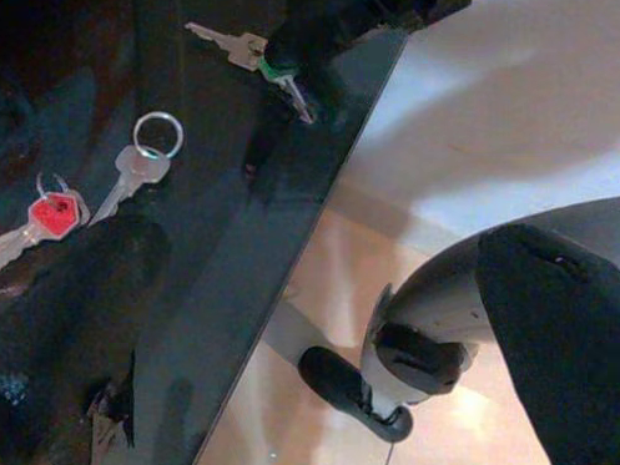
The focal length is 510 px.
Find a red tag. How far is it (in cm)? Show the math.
Position in the image: (56, 215)
Opposite edges: (42, 226), (71, 197)
Size in the image = sqrt((71 - 42)^2 + (226 - 197)^2) = 41 px
Real size: about 1.8 cm
Distance from the camera = focal length * real size / size in the image = 510 * 1.8 / 41 = 22.4 cm
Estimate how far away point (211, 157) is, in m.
0.25
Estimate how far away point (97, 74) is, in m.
0.27
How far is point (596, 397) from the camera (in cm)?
6.9
